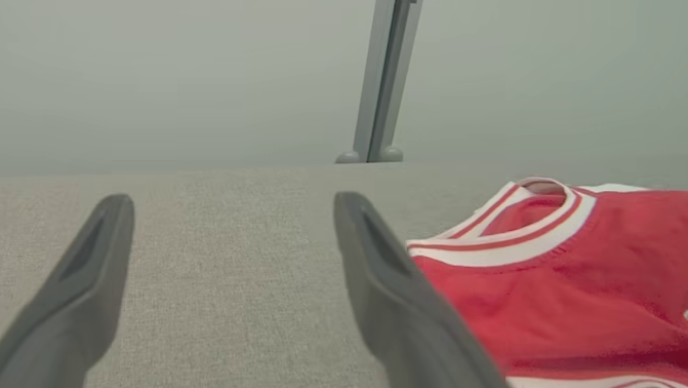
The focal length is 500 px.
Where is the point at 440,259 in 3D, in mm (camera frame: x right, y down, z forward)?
(53, 37, 307)

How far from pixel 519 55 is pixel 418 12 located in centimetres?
19.0

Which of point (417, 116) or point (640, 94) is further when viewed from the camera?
point (640, 94)

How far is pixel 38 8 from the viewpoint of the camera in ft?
1.846

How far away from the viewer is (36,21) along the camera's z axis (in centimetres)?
56.9

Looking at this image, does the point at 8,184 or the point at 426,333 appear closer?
the point at 426,333

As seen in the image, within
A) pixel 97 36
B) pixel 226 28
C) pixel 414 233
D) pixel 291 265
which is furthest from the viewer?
pixel 226 28

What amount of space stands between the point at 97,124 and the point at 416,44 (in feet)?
1.588

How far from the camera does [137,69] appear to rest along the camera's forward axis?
0.645 m

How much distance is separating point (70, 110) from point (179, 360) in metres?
0.524

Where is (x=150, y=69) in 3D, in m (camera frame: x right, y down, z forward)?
(-0.264, -0.172, 0.651)

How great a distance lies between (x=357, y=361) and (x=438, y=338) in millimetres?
211

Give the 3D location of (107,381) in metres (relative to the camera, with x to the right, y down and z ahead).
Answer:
(-0.117, 0.094, 0.237)

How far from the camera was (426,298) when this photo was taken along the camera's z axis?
0.269ft

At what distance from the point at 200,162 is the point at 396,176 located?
0.370m

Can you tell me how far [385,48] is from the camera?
0.763 meters

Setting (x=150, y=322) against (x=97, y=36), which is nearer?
(x=150, y=322)

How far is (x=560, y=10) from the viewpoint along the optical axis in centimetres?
82.2

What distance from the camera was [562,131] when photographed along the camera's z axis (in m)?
0.950

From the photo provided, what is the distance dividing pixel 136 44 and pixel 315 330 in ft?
1.666

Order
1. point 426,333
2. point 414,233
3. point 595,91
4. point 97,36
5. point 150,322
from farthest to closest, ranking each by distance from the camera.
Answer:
1. point 595,91
2. point 97,36
3. point 414,233
4. point 150,322
5. point 426,333

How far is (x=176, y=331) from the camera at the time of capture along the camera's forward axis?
0.270m

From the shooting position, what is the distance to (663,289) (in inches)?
11.10
